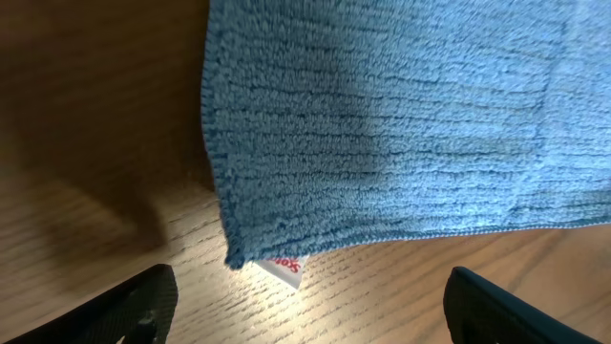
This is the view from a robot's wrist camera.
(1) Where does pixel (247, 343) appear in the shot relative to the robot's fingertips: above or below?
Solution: In the shot, pixel (247, 343) is below the robot's fingertips.
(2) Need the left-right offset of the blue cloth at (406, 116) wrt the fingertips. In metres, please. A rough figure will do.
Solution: Just about 0.04 m right.
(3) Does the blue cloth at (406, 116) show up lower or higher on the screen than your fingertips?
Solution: In the image, the blue cloth at (406, 116) appears higher than the fingertips.
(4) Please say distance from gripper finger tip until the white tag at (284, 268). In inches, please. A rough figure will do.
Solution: Around 1 in, I'd say.
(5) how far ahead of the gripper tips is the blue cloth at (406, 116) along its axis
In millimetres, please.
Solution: 48 mm from the fingertips.
